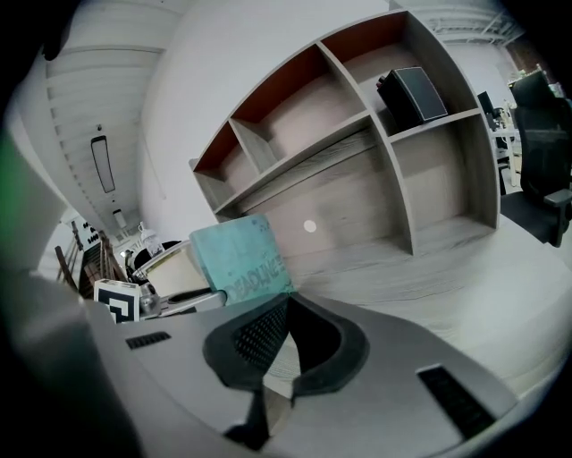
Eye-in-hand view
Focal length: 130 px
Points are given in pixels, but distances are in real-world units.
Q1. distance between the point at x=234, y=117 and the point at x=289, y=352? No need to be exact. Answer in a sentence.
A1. The distance is about 60 cm.

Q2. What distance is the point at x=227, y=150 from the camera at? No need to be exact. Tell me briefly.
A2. Looks like 49 cm.

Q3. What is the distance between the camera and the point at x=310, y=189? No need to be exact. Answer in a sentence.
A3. It's roughly 44 cm from the lens.

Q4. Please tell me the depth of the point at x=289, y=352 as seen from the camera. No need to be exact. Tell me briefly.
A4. Close to 21 cm.

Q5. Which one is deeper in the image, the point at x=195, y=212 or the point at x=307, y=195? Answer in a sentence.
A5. The point at x=195, y=212 is the more distant one.

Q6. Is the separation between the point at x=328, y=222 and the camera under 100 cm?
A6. yep

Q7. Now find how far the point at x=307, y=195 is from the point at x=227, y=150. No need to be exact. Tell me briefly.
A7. Just about 39 cm.

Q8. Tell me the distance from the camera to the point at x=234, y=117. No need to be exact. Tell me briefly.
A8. About 32 cm.

